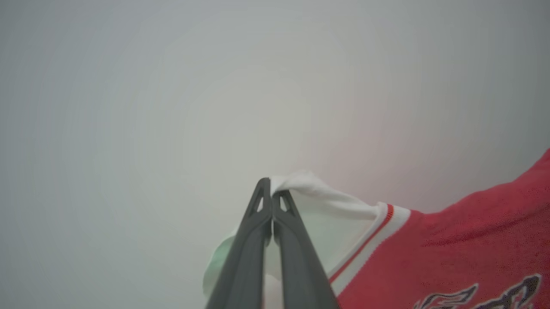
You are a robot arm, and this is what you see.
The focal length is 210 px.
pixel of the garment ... column 455, row 249
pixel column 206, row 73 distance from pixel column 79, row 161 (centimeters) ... 18.6
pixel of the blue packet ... not in this picture
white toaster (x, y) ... can't see any white toaster
